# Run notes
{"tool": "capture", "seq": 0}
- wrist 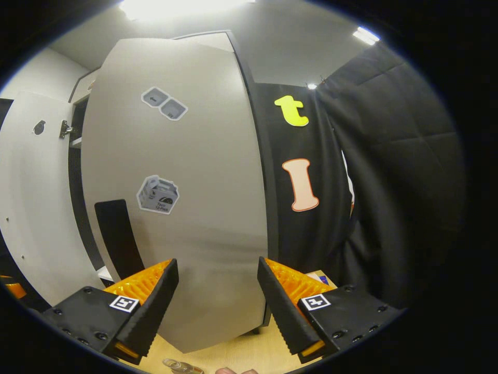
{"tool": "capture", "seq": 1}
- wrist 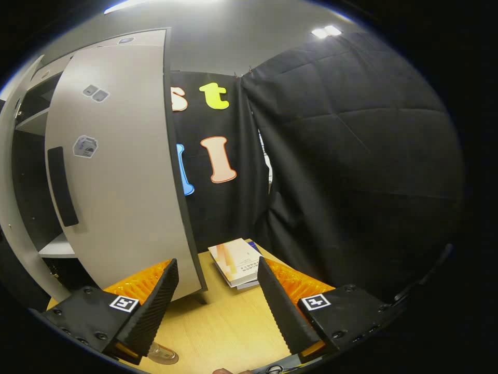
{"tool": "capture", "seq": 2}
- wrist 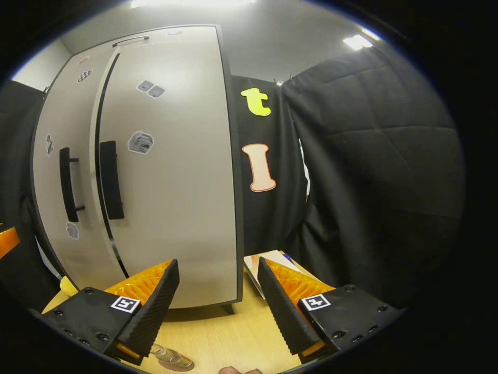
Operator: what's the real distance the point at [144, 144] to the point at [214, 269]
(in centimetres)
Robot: 32.6
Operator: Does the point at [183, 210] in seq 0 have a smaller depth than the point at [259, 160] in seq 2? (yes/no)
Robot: yes
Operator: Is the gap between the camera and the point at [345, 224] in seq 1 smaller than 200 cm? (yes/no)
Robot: yes
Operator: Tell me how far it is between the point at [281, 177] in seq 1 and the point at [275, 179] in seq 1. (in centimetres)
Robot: 9.2
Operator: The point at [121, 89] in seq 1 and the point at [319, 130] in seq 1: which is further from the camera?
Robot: point at [319, 130] in seq 1
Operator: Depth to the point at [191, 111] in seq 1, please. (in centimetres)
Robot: 85.0
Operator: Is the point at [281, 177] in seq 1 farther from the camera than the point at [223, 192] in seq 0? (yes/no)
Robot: yes
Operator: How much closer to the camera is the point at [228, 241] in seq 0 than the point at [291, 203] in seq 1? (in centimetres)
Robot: 69.4
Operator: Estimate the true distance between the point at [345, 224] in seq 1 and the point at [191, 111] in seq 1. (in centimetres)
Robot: 105.8
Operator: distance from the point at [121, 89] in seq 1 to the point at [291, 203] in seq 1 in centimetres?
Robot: 96.2
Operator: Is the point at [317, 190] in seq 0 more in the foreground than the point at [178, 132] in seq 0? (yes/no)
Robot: no
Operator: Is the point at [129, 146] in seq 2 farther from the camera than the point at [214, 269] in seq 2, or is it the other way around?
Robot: point at [214, 269] in seq 2
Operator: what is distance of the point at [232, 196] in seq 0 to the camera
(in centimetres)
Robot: 25.6
